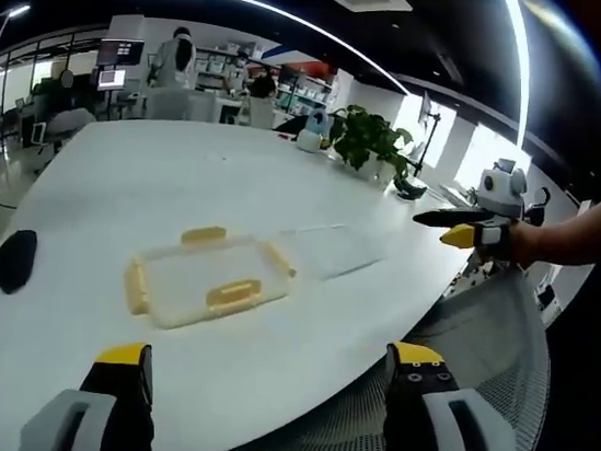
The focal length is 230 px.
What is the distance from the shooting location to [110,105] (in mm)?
2215

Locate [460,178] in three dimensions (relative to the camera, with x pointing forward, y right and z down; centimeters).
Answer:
(396.6, 337.9, -101.6)

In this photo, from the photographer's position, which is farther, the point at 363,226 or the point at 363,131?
the point at 363,131

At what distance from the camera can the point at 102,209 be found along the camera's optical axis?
0.892 ft

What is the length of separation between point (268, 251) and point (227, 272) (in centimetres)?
7.6

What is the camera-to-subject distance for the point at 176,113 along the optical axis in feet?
4.023

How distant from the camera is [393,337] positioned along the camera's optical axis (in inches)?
10.25

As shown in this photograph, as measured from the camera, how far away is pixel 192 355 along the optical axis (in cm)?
16.5

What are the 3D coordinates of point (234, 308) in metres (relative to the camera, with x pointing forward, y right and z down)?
(0.220, -0.067, 0.084)

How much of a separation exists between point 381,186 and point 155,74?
2.600 m

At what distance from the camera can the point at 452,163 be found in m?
4.077

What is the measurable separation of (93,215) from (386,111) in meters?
5.972

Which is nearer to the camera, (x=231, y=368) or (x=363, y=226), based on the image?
(x=231, y=368)

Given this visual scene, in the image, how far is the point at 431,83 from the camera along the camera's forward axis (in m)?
3.788

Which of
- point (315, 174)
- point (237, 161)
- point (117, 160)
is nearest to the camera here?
point (117, 160)

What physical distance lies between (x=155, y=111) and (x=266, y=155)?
100.1 centimetres

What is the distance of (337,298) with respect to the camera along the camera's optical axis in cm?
29.3

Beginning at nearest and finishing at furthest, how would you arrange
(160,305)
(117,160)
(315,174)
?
(160,305) < (117,160) < (315,174)

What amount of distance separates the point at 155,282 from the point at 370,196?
67.8cm

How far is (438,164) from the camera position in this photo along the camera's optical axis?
4325 millimetres

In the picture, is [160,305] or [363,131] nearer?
[160,305]

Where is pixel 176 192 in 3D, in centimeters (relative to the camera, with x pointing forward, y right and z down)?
(38.4, -22.7, -6.5)

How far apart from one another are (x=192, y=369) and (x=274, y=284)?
14.5 centimetres
